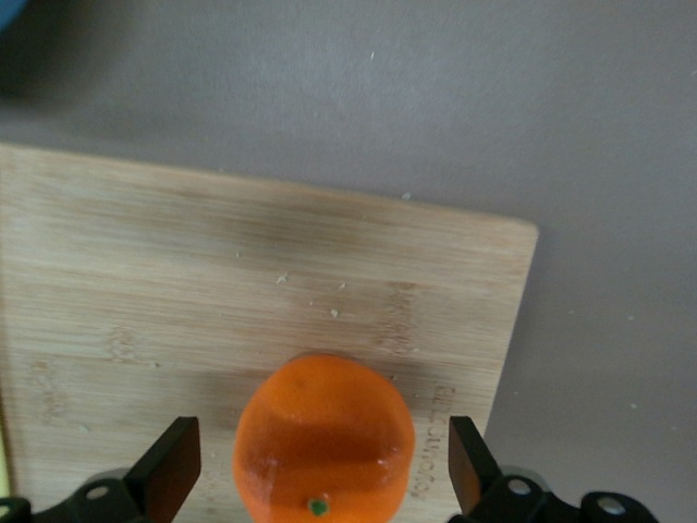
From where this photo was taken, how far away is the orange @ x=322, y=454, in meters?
0.148 metres.
